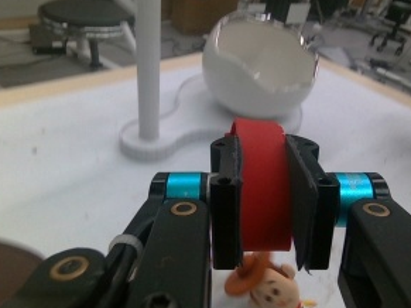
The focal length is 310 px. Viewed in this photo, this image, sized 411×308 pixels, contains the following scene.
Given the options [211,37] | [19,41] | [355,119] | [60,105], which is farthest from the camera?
[19,41]

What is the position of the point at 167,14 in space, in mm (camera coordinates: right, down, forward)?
(-323, -1211, 2729)

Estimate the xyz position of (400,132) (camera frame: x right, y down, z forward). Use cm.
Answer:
(28.5, -3.2, 42.2)

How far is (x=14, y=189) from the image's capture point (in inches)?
10.43

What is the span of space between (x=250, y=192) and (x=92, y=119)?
0.30 m

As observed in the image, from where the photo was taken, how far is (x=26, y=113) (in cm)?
35.3

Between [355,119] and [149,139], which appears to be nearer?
[149,139]

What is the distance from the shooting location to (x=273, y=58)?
38.7cm

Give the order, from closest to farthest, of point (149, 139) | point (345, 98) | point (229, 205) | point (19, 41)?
point (229, 205), point (149, 139), point (345, 98), point (19, 41)

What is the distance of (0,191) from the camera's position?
0.862ft

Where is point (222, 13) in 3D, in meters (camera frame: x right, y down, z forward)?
(0.148, -1.169, 2.565)

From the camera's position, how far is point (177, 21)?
263.5 cm

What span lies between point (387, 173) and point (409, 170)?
0.04 meters

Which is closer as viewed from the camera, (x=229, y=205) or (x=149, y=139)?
(x=229, y=205)

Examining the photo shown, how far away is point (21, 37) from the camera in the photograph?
209.3 centimetres

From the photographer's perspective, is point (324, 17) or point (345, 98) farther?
point (324, 17)

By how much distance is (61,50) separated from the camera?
197.5 centimetres

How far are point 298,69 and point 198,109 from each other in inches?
5.21

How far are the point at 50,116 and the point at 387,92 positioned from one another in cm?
54.4

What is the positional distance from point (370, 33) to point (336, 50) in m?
2.04

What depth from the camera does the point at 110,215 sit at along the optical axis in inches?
9.97

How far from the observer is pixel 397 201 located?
0.993 feet

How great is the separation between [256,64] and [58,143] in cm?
24.7
